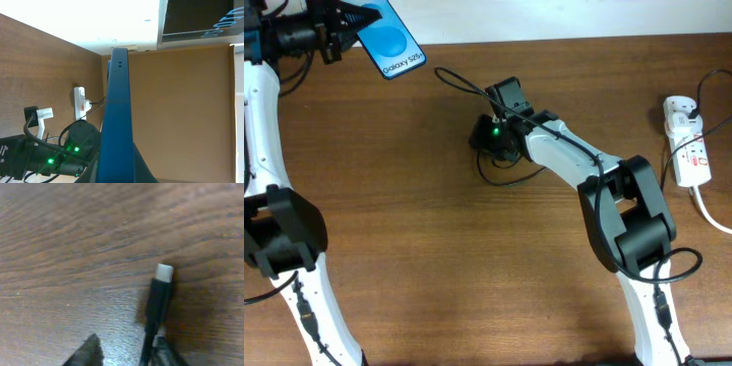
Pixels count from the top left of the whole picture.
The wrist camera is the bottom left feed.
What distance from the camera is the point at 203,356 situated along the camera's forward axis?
89mm

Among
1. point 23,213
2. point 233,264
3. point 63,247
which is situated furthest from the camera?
point 23,213

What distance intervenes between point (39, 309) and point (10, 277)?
4.8cm

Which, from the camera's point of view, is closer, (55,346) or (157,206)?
(157,206)

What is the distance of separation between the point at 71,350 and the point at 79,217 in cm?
9.5

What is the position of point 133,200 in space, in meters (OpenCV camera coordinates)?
(0.006, -0.037, 0.096)

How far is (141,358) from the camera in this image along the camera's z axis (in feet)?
0.332

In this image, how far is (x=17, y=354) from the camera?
0.654 ft

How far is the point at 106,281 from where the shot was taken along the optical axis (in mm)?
115

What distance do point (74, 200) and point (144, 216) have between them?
50 mm

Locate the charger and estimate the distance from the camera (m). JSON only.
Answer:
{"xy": [157, 295], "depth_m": 0.089}

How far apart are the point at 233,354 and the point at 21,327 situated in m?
0.176

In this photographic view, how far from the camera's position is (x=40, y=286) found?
15.5 cm

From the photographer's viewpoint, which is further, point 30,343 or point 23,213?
point 30,343

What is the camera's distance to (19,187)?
14.9 centimetres

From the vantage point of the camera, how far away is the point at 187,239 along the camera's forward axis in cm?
8.4

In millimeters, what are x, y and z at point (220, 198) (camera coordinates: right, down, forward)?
(39, -30, 74)

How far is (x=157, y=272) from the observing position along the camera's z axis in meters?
0.092
